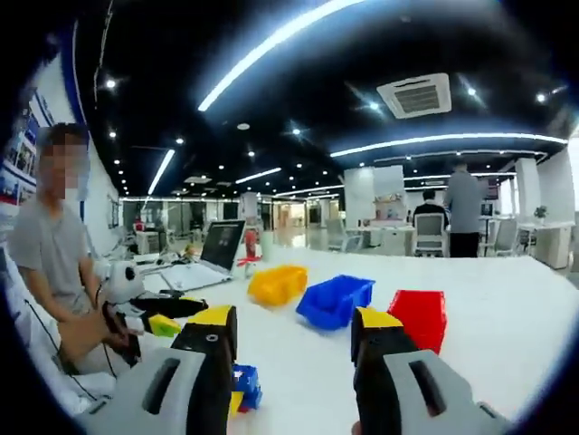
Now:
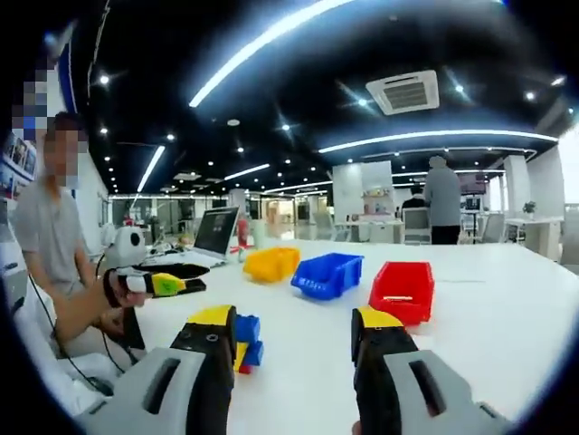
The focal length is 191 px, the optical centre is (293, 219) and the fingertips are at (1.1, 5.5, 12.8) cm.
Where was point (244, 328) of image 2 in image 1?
[241, 379]
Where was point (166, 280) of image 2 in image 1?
[163, 324]
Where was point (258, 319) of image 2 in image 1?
[255, 368]
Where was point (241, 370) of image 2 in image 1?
[238, 410]
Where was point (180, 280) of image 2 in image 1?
[176, 324]
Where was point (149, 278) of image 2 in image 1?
[146, 320]
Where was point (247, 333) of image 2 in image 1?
[243, 383]
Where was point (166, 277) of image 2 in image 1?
[162, 321]
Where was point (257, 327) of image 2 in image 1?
[254, 376]
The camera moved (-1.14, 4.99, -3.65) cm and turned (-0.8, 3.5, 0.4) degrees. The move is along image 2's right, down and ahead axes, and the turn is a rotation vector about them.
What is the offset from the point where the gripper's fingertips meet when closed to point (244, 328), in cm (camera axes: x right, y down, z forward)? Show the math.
Match in image 1: (241, 379)
Lens distortion: too large to triangulate
Depth ≈ 18.6 cm
Right of the camera ≈ -5.5 cm
Down from the camera ≈ 12.4 cm
From the fingertips = (right, down, depth) - fingertips = (-5.5, 12.4, 18.6) - (1.1, 5.5, 12.8) = (-6.6, 6.9, 5.8) cm
Between the fingers? no
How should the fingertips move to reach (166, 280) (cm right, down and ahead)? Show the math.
Match in image 1: (163, 324)
Lens distortion: too large to triangulate
Depth ≈ 19.2 cm
Right of the camera ≈ -15.8 cm
Down from the camera ≈ 7.7 cm
From the fingertips = (right, down, depth) - fingertips = (-15.8, 7.7, 19.2) - (1.1, 5.5, 12.8) = (-16.9, 2.2, 6.4) cm
Between the fingers? no
